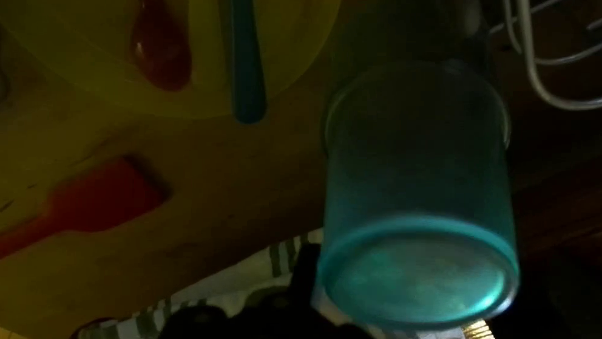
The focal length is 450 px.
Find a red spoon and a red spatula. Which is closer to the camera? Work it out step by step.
Red spoon: at (162, 49), depth ≈ 27.1 cm
Red spatula: at (105, 197), depth ≈ 35.3 cm
Comparison: 27.1 < 35.3
Closer to the camera: red spoon
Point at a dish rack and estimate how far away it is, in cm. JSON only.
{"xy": [578, 105], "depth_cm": 21.9}
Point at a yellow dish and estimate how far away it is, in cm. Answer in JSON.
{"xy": [92, 49], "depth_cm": 26.5}
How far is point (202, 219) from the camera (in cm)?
39.6
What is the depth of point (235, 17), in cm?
25.4
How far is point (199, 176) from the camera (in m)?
0.360
